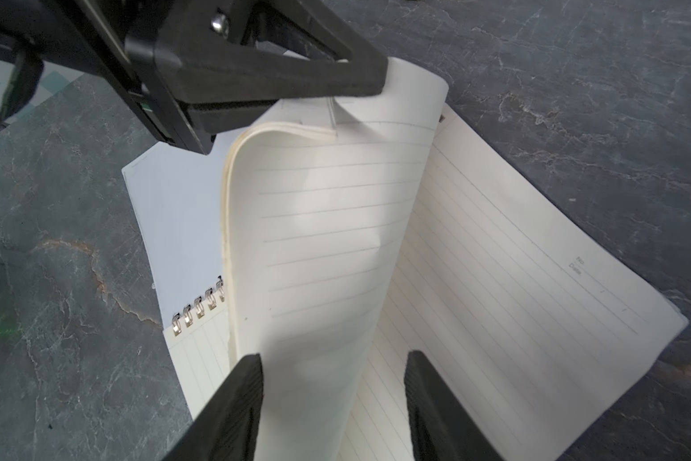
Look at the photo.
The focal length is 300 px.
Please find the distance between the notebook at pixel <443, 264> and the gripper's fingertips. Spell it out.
Thirteen centimetres
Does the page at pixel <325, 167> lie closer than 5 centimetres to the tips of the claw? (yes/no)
No
